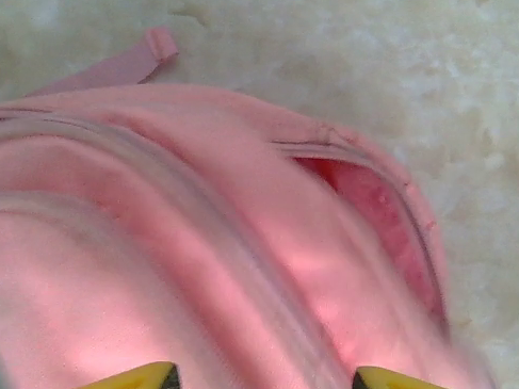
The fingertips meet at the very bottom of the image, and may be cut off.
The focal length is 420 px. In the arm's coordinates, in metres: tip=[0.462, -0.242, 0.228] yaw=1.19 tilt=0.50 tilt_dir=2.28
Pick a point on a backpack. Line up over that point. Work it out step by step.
Backpack: at (126, 223)
Going straight down, the gripper lands at: (223, 306)
Offset right in the image ≈ -0.041 m
Offset up in the image ≈ 0.035 m
Image right, in the arm's axes = (cos(yaw), sin(yaw)) = (cos(1.19), sin(1.19)) = (0.372, 0.928)
Image up, in the arm's axes = (-sin(yaw), cos(yaw)) = (-0.928, 0.372)
Move = offset right × image right + offset up × image up = -0.041 × (0.372, 0.928) + 0.035 × (-0.928, 0.372) = (-0.048, -0.025) m
Target = tip + move = (0.462, -0.242) + (-0.048, -0.025) = (0.414, -0.267) m
Distance to move = √((-0.048)² + (-0.025)²) = 0.054 m
Already lined up (within 0.02 m)? 0.054 ≥ 0.02, so no
